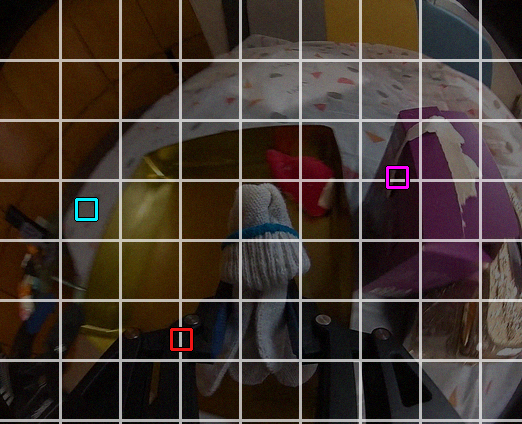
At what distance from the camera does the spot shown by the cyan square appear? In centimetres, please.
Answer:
36
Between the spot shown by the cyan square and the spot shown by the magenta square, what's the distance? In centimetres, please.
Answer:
58
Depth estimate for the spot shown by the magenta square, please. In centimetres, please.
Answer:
10
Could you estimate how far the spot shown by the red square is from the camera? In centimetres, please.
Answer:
6
